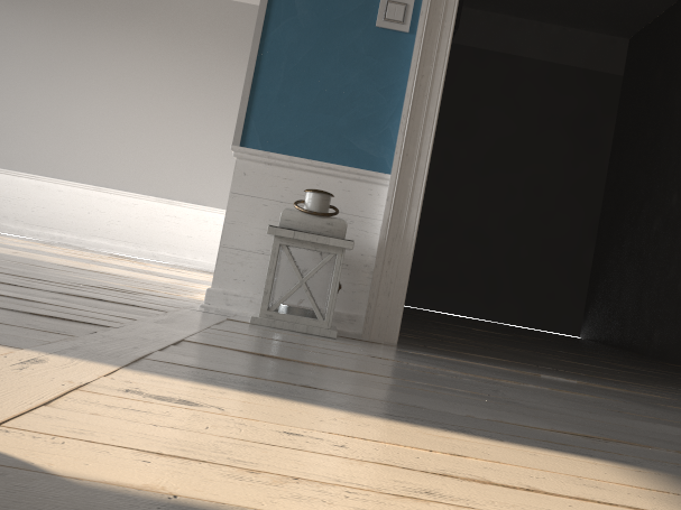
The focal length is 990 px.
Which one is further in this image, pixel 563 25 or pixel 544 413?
pixel 563 25

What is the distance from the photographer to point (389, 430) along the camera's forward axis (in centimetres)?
149

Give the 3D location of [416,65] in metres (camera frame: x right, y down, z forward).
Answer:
(0.28, -0.69, 3.56)

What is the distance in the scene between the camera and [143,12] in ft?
31.6

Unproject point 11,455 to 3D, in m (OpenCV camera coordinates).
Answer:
(-0.30, 0.18, 0.94)

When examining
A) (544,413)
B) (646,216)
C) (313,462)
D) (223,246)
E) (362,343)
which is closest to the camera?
(313,462)

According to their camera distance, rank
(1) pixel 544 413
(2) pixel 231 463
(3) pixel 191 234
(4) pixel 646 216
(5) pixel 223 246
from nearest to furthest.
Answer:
1. (2) pixel 231 463
2. (1) pixel 544 413
3. (5) pixel 223 246
4. (4) pixel 646 216
5. (3) pixel 191 234

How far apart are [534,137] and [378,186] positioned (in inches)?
250

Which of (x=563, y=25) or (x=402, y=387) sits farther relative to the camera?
(x=563, y=25)

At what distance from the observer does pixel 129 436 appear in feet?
3.67

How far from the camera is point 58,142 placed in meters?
9.60

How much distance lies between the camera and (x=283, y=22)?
11.8 feet

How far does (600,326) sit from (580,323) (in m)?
0.71

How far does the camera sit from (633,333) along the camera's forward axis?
7929 millimetres

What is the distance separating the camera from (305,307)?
3291 millimetres

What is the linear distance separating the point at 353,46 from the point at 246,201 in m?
0.69

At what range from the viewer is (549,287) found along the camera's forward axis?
31.5 ft

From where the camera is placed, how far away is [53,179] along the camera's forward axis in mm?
9570

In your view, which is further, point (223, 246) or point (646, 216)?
point (646, 216)

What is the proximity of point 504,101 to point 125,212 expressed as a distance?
12.6ft

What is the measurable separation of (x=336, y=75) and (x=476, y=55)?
6319mm

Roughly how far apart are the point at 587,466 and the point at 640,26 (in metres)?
8.44

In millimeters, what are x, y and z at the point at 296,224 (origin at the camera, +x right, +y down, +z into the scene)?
(-143, -101, 3278)
